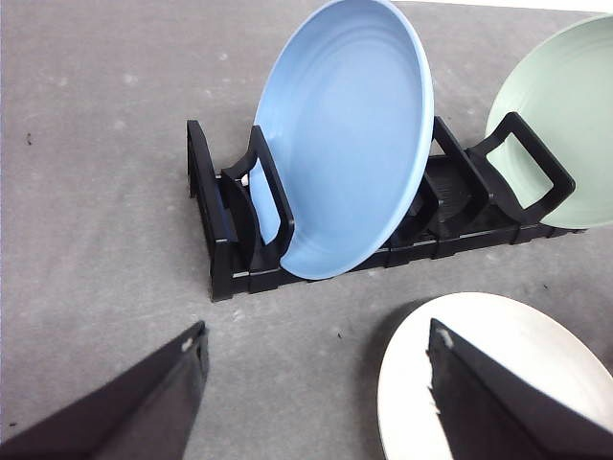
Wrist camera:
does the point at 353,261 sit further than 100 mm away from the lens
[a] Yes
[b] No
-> [a]
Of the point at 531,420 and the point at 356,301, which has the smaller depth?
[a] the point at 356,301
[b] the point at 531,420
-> [b]
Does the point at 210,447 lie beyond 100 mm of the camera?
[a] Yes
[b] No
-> [a]
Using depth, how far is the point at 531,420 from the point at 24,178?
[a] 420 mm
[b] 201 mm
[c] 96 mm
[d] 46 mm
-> [a]
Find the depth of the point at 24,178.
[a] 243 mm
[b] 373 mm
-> [b]
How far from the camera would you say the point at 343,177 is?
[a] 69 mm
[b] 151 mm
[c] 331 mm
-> [c]
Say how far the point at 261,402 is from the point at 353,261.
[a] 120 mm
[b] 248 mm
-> [a]
